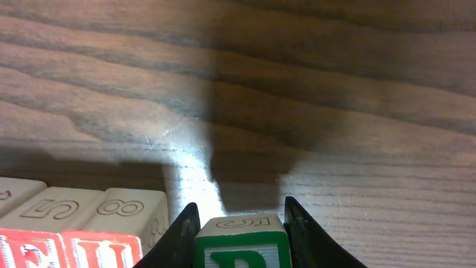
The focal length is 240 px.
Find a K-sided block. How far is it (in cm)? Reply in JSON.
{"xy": [240, 241], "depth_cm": 7.2}
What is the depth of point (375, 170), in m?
0.106
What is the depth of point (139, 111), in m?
0.105
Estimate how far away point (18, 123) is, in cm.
11.0
